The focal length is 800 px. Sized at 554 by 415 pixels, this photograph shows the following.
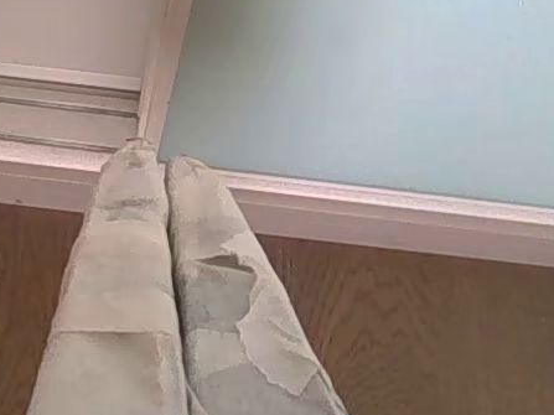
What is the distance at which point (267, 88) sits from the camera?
59.7cm

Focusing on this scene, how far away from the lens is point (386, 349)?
0.774 metres

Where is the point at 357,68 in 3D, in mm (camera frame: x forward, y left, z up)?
(579, -52, 95)

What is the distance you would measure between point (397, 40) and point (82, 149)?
0.298 meters

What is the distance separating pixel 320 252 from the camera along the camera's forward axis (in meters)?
0.800

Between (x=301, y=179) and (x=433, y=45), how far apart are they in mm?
201

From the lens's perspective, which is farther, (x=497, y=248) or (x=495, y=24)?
(x=497, y=248)

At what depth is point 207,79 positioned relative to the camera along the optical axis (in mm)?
584

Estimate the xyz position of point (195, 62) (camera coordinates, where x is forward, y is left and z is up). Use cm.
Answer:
(56.4, 5.8, 10.2)

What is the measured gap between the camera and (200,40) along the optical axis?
543 mm

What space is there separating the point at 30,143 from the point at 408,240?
0.374m

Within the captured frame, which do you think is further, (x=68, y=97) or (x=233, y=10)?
(x=68, y=97)

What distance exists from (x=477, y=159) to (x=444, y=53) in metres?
0.151

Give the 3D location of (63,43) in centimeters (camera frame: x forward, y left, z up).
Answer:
(74.3, 20.3, 15.7)

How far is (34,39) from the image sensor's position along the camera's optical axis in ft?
2.418

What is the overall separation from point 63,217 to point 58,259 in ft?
0.144

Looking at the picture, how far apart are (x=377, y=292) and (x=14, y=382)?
35.2 centimetres

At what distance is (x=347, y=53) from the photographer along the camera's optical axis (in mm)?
564

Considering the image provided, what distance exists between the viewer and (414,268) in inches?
32.36

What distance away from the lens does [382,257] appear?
0.817 m

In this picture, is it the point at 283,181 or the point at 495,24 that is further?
the point at 283,181
